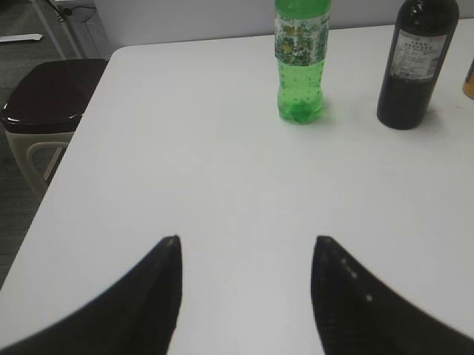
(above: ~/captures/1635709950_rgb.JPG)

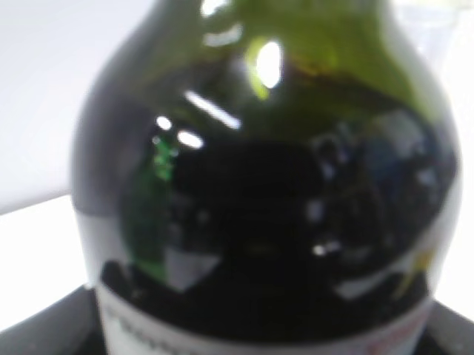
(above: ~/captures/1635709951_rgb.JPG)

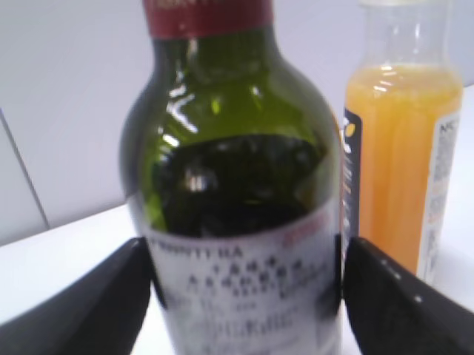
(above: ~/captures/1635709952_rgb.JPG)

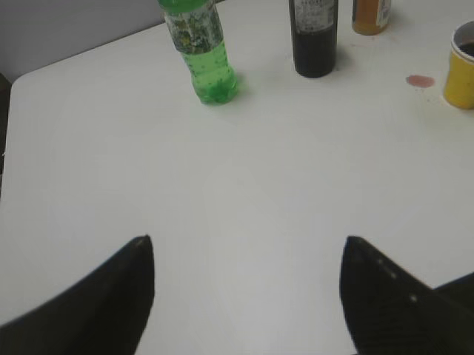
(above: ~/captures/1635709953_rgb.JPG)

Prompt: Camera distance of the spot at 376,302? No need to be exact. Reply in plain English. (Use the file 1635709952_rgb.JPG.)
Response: 10 cm from the camera.

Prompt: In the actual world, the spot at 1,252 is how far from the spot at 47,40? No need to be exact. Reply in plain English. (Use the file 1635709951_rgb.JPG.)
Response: Around 15 cm.

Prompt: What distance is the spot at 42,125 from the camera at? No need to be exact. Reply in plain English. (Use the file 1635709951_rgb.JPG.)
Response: About 27 cm from the camera.

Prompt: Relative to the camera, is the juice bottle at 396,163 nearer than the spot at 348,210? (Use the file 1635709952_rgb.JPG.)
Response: Yep.

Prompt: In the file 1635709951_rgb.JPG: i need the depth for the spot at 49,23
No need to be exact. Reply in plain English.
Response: I'd say 25 cm.

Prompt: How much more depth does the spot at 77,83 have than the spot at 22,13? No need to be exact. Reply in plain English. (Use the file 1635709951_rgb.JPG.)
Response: Estimated 4 cm.

